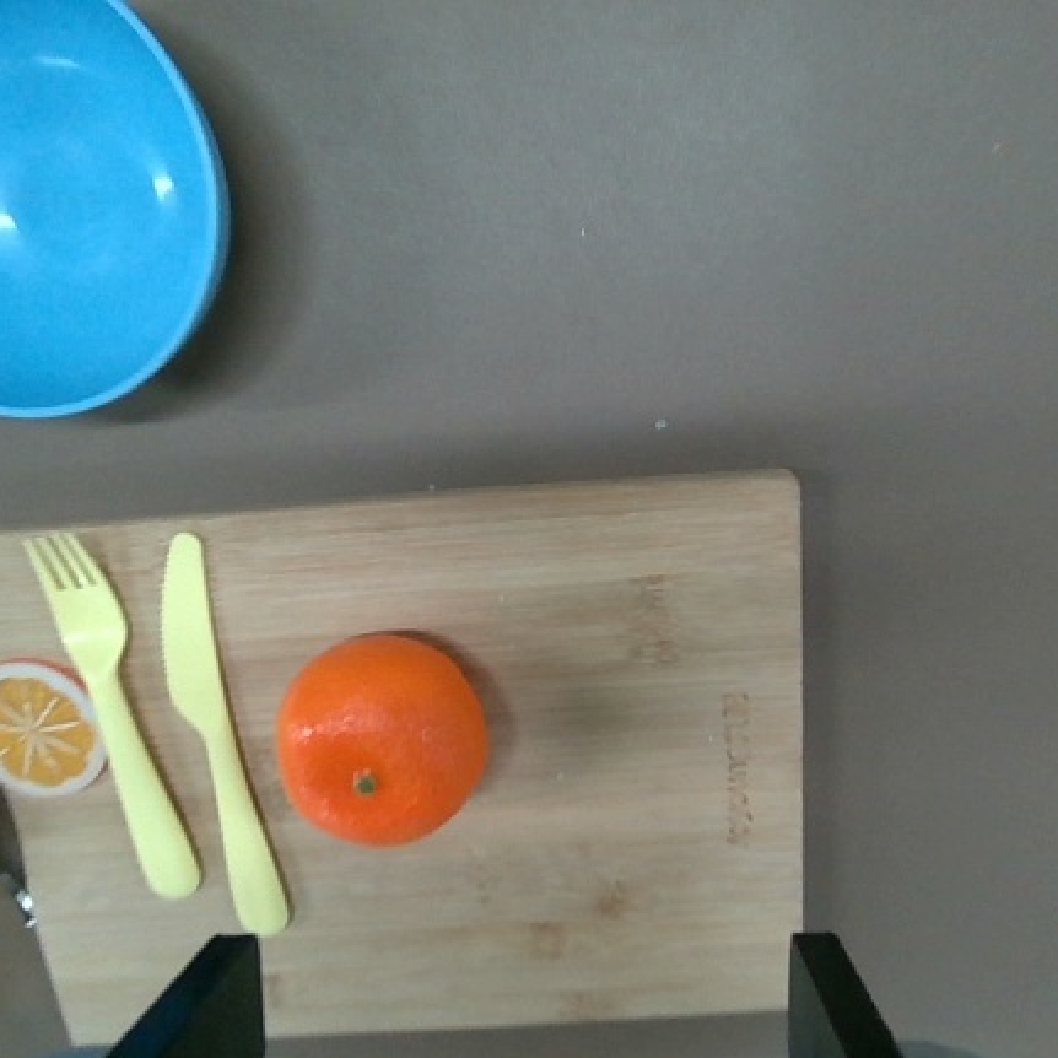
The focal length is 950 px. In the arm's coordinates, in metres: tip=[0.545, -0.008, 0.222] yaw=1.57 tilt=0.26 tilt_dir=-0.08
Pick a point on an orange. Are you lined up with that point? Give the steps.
Orange: pixel (384, 737)
Where the gripper would land: (569, 578)
Error right in the image ≈ -0.061 m
Error up in the image ≈ -0.036 m
Image right, in the arm's axes = (cos(yaw), sin(yaw)) = (cos(1.57), sin(1.57)) = (0.001, 1.000)
Image up, in the arm's axes = (-sin(yaw), cos(yaw)) = (-1.000, 0.001)
Move = error right · image right + error up · image up = -0.061 · (0.001, 1.000) + (-0.036) · (-1.000, 0.001) = (0.036, -0.061) m
Goal = tip + move = (0.545, -0.008) + (0.036, -0.061) = (0.581, -0.069) m
Distance to move = √(0.036² + (-0.061)²) = 0.071 m
Lined up (within 0.02 m)? 0.071 ≥ 0.02, so no
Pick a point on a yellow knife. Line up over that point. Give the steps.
Yellow knife: pixel (224, 737)
Where the gripper would land: (569, 578)
Error right in the image ≈ -0.138 m
Error up in the image ≈ -0.061 m
Image right, in the arm's axes = (cos(yaw), sin(yaw)) = (cos(1.57), sin(1.57)) = (0.001, 1.000)
Image up, in the arm's axes = (-sin(yaw), cos(yaw)) = (-1.000, 0.001)
Move = error right · image right + error up · image up = -0.138 · (0.001, 1.000) + (-0.061) · (-1.000, 0.001) = (0.061, -0.138) m
Goal = tip + move = (0.545, -0.008) + (0.061, -0.138) = (0.606, -0.146) m
Distance to move = √(0.061² + (-0.138)²) = 0.151 m
Lined up before moving (within 0.02 m)? 0.151 ≥ 0.02, so no
